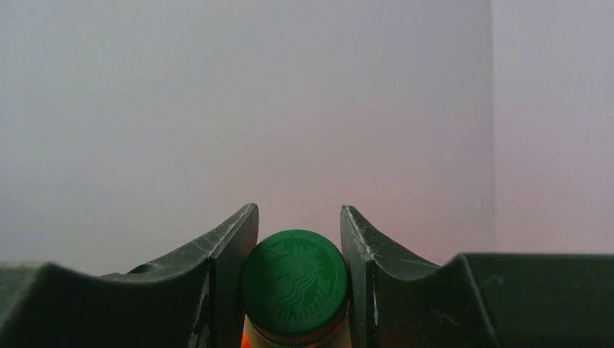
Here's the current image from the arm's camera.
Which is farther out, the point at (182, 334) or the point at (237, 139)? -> The point at (237, 139) sits farther back.
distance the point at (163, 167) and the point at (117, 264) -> My estimate is 21.5 cm.
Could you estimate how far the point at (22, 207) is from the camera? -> 56.2 cm or so.
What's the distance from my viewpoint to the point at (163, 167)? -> Somewhere near 56.4 cm.
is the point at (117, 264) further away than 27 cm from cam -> yes
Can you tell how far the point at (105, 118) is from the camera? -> Around 54.0 cm.
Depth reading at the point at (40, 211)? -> Around 56.6 cm.
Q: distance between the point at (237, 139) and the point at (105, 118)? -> They're about 22.9 cm apart.
